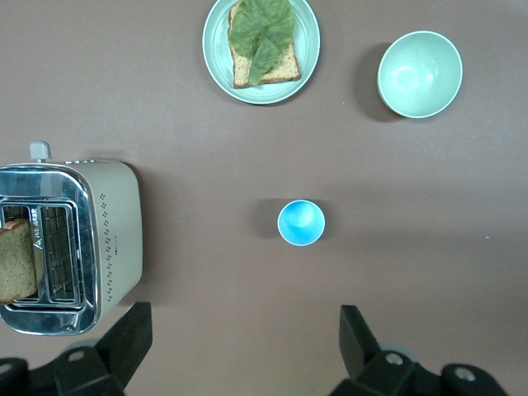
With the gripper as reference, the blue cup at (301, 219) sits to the right.
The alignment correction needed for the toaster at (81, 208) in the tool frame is 0.242 meters left and 0.029 meters up.
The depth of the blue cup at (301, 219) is 0.599 meters.
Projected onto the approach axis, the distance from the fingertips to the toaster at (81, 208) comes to 0.271 meters.
